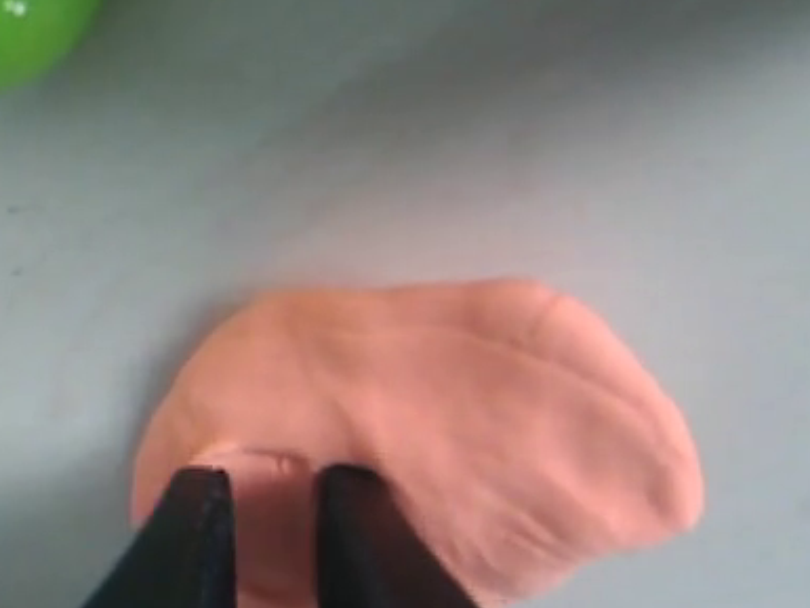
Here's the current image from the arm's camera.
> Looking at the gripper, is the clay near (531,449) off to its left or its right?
right
